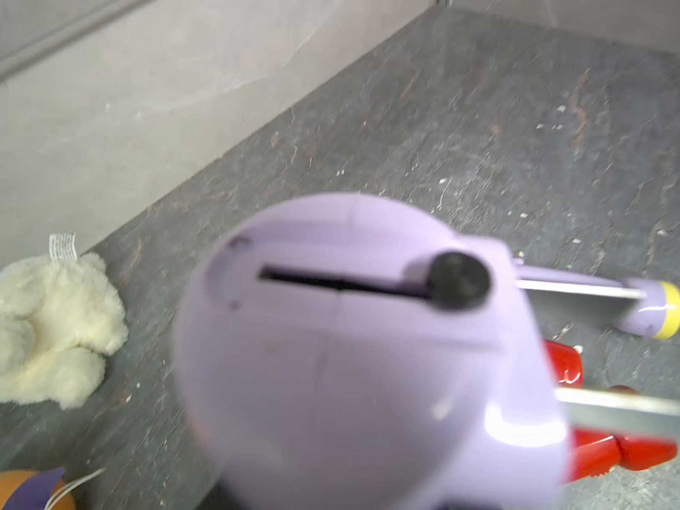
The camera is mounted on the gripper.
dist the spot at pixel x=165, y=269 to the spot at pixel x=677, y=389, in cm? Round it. Close to 56 centimetres.
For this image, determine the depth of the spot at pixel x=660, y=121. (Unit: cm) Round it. 35 centimetres from the camera.
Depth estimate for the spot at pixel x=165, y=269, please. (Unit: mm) The depth is 412 millimetres.
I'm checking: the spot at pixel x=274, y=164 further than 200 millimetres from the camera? yes
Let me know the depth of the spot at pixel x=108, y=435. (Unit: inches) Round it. The spot at pixel x=108, y=435 sits about 12 inches away.
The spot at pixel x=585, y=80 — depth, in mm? Approximately 409 millimetres.
